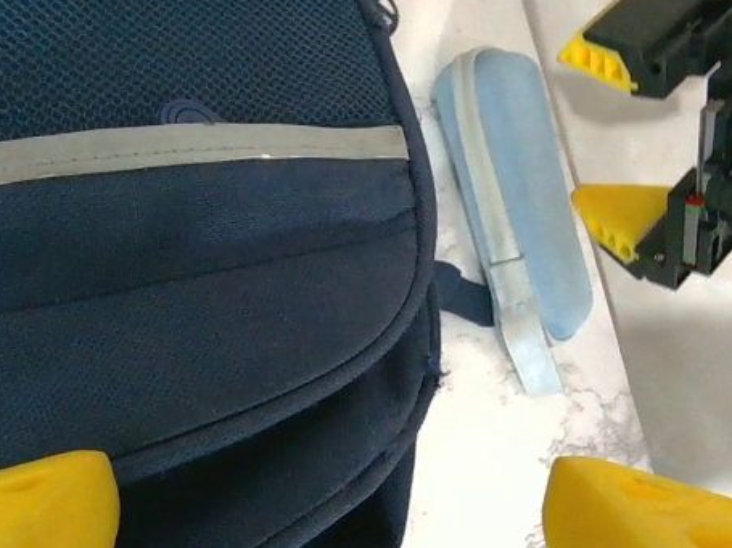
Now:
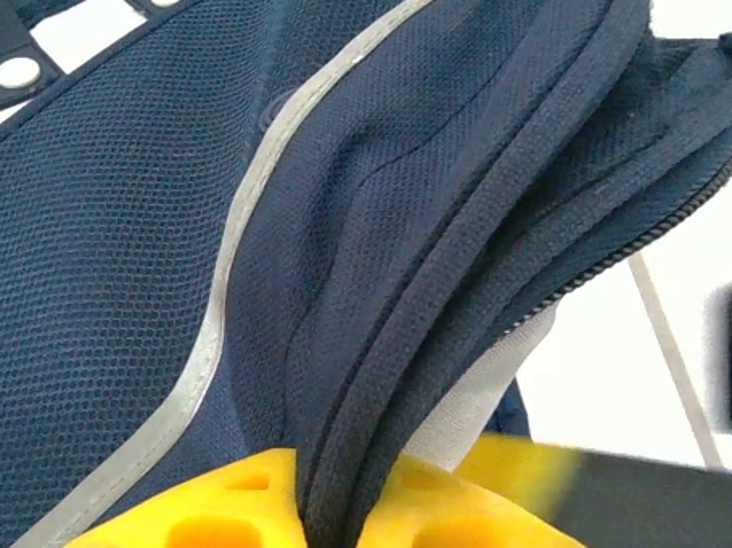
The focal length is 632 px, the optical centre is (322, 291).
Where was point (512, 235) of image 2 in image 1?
moved
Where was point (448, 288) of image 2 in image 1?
moved
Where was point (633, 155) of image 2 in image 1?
moved
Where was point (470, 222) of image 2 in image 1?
moved
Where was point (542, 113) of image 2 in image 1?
moved
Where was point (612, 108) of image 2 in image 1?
moved
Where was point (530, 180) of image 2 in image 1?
moved
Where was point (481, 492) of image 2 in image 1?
moved
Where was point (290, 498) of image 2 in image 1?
moved
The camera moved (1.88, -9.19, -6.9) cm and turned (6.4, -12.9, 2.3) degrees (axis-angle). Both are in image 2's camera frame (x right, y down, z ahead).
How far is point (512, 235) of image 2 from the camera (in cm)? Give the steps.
Same point in image 1: it moved, so can't triangulate
Depth by eye: about 7.2 cm
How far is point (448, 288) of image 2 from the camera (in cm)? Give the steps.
Same point in image 1: it moved, so can't triangulate
Depth by eye: about 6.9 cm
